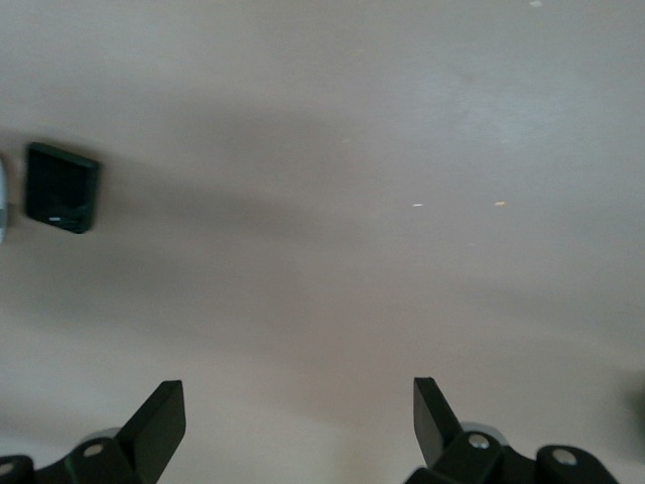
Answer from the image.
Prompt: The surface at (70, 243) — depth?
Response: 448 millimetres.

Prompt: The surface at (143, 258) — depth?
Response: 446 millimetres.

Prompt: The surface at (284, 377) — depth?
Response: 482 millimetres.

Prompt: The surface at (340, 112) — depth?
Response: 379 millimetres.

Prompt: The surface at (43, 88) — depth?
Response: 395 millimetres.

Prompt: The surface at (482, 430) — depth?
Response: 484 millimetres.

